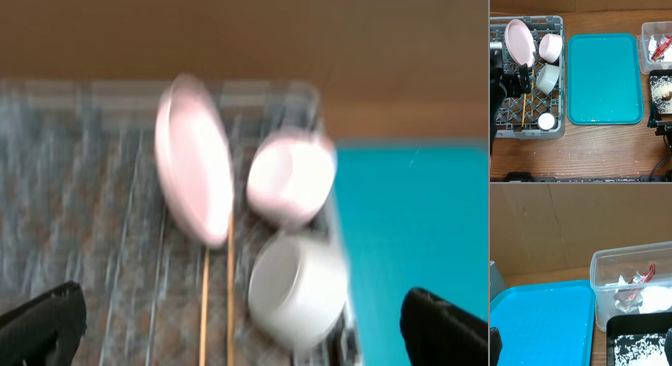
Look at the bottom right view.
the tray at (541,322) fingertip range: 12.5 in
